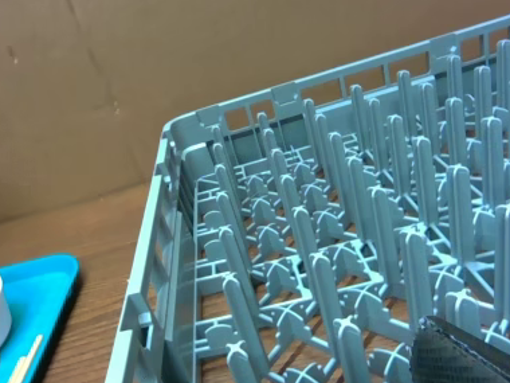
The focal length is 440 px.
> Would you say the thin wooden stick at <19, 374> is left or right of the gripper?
Left, that's it.
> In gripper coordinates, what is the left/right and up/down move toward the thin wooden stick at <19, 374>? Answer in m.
The gripper should go 0.153 m left and 0.227 m down.
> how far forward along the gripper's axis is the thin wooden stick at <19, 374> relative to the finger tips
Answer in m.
0.187 m from the fingertips.
